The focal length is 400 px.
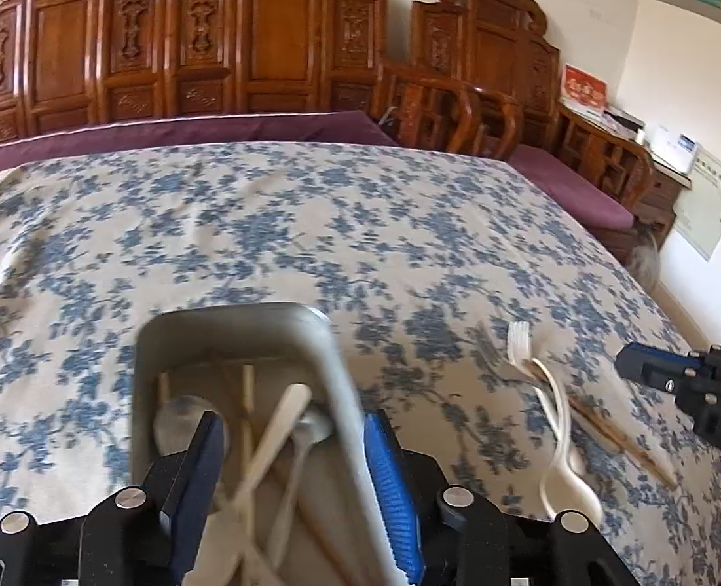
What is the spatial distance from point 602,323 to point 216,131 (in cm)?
97.9

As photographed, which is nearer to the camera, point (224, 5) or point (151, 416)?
point (151, 416)

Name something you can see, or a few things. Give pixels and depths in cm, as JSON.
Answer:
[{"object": "white spoon", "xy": [568, 484], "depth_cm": 25.3}, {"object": "purple-cushioned bench", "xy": [166, 134], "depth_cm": 92.3}, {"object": "grey metal tray", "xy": [231, 327], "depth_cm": 25.9}, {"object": "white plastic fork", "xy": [519, 344], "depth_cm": 35.2}]

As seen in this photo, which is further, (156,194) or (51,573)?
(156,194)

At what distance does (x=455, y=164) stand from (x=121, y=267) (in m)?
0.599

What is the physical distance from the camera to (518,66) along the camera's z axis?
4.452 ft

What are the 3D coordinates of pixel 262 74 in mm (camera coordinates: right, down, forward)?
(-281, -698, 1118)

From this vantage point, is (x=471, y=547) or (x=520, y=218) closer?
(x=471, y=547)

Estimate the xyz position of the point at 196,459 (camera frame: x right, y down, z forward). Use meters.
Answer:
(-0.039, 0.040, 0.085)

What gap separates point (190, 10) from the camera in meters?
0.944

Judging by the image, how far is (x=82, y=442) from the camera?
0.660 ft

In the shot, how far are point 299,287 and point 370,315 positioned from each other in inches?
2.73

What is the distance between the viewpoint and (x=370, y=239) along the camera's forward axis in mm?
449

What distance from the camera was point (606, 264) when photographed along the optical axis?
55.6 centimetres

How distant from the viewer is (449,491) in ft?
0.253

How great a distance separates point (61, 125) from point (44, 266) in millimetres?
1023

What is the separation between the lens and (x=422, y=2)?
1157mm

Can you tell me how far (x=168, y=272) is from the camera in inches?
13.33
